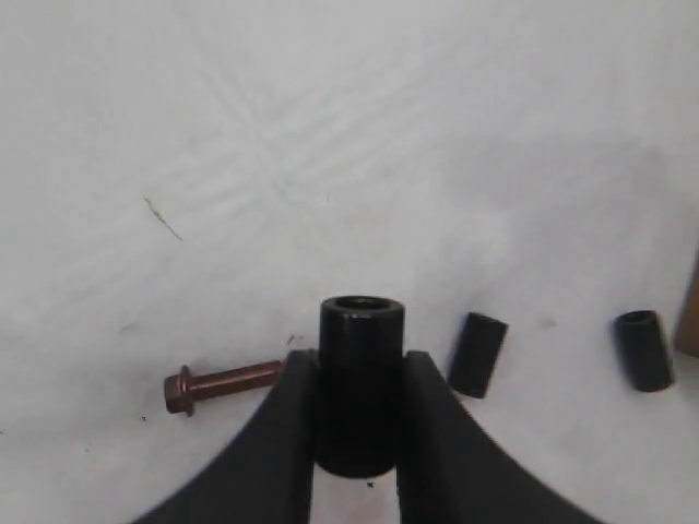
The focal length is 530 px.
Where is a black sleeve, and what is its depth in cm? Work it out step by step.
Location: (360, 382)
Edge pixels: (358, 478), (363, 296)
Apparent size = sqrt((363 - 358)**2 + (478 - 296)**2) = 182 px
True size ~ 3.6 cm
Depth = focal length * true size / apparent size = 530 * 3.6 / 182 = 10.5 cm
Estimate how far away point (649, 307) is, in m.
0.27
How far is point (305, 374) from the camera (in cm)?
9.7
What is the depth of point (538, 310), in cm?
26.3
